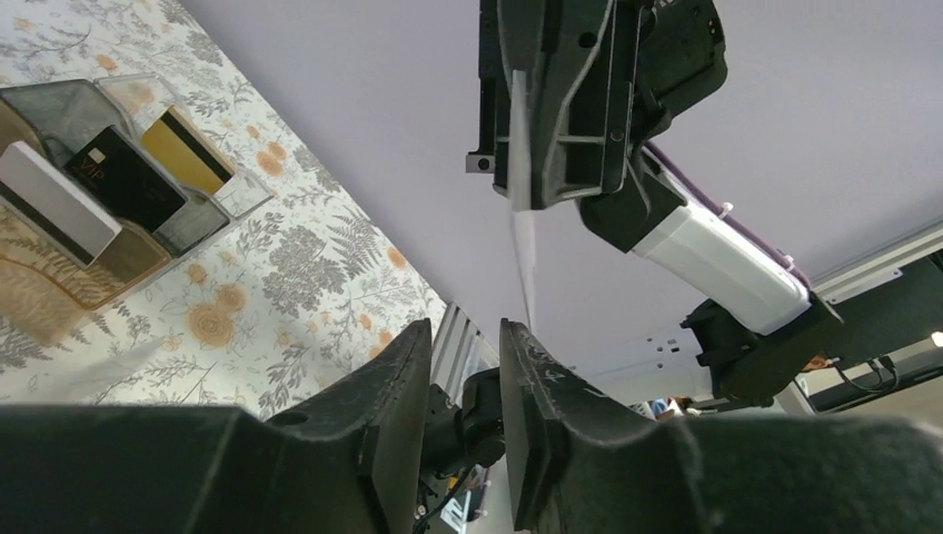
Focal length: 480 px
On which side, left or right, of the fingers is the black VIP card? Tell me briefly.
Left, I think.

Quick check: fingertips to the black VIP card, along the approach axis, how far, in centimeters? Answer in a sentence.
I'd say 25.5 centimetres.

